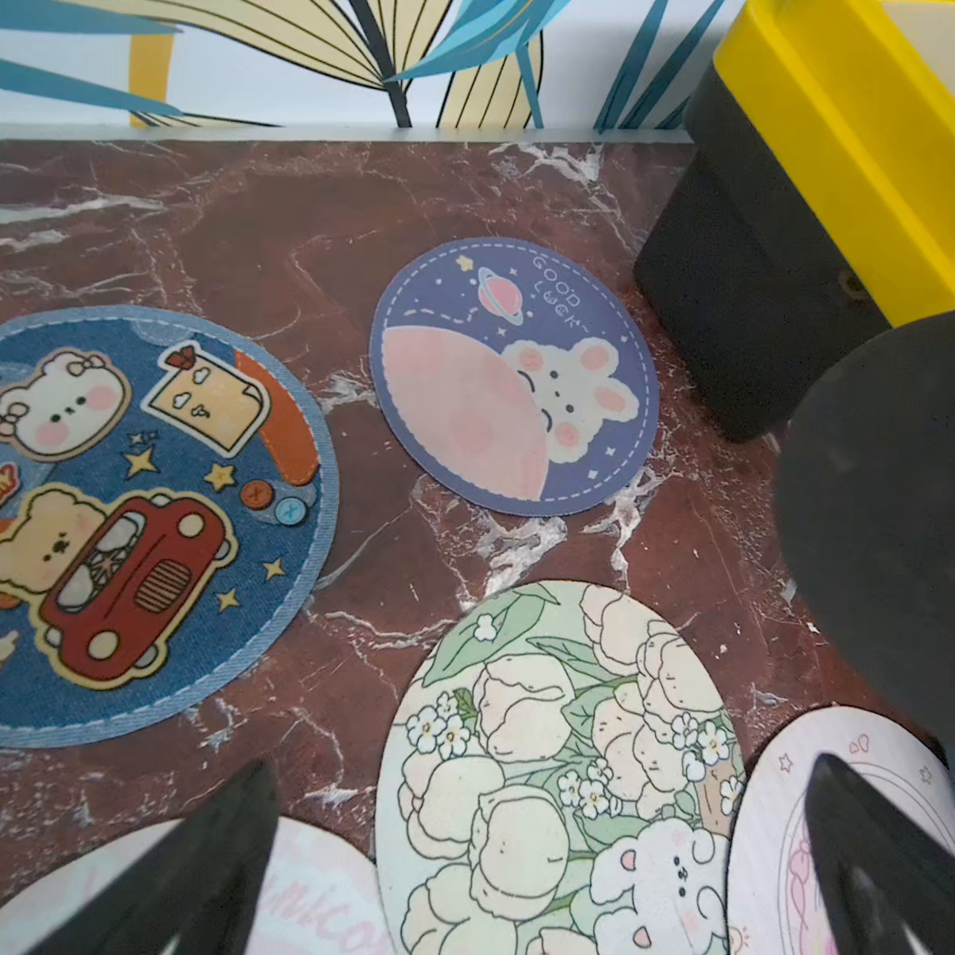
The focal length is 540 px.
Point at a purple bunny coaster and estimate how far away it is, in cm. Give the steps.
Pixel: (515, 375)
Edges: (405, 268), (623, 486)
Span in pixels = √((623 - 405)² + (486 - 268)²) = 308 px
True span ≈ 17.7 cm
Distance = focal length · true span / span in pixels = 540 · 17.7 / 308 = 31.0 cm
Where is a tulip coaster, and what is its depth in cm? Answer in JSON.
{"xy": [562, 760], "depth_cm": 24.8}
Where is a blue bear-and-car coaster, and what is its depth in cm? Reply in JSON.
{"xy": [77, 521], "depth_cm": 22.2}
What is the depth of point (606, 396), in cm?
33.1
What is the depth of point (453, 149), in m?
0.371
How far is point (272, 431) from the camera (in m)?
0.260
